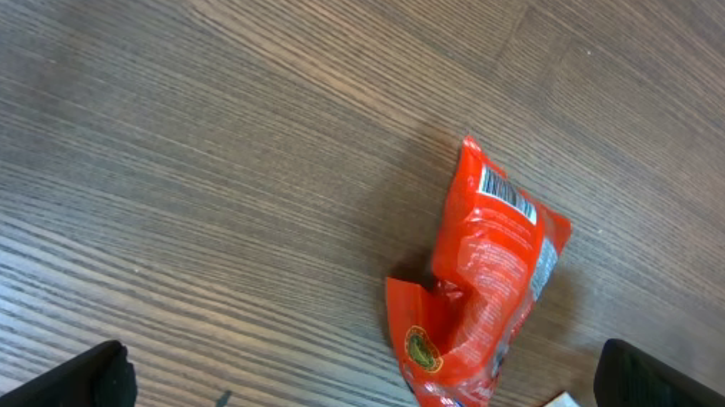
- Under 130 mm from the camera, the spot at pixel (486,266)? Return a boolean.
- False
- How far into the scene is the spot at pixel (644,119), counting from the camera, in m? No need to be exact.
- 0.31 m
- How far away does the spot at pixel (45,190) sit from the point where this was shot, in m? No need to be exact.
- 0.22 m
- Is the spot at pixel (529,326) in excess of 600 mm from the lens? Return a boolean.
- False
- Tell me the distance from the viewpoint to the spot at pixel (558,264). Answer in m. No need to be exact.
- 0.31 m
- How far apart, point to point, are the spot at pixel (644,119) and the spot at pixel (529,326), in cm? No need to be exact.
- 16 cm
